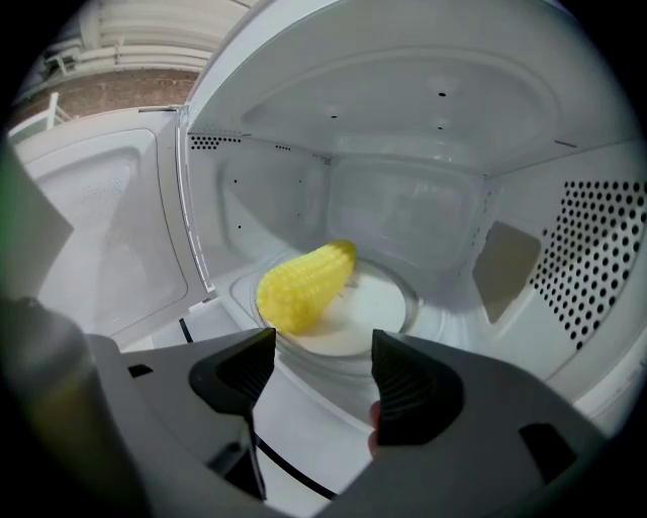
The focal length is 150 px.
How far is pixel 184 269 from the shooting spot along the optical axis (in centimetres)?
14.2

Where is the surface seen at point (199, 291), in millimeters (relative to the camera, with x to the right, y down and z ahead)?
(-160, 44, 164)

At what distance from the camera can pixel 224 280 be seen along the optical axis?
181 millimetres

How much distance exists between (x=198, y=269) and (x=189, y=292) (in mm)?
33

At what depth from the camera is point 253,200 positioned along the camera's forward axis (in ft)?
0.635

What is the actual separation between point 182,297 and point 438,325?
0.317 metres

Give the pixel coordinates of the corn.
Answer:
(303, 284)

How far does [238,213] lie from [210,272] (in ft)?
0.274

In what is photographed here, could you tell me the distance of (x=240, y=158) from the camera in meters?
0.155

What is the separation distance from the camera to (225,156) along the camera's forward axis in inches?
5.54

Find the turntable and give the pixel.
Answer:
[388, 304]

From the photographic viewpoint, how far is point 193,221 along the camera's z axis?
13.5cm

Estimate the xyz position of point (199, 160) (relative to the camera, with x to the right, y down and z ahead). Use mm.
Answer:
(-128, -100, 116)

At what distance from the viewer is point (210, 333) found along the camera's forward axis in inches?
5.93

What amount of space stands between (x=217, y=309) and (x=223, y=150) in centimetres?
20.2

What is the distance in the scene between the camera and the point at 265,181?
0.199 metres
